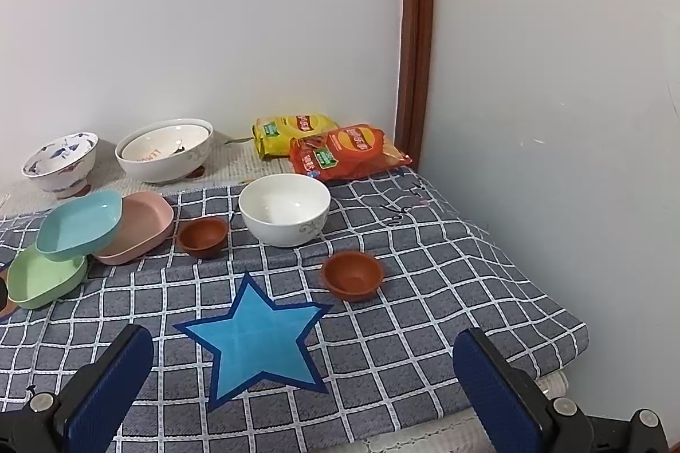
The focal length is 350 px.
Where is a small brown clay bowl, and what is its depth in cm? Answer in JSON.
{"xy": [352, 275], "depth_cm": 41.7}
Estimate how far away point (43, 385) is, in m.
0.29
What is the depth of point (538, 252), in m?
0.48
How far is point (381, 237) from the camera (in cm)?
46.6
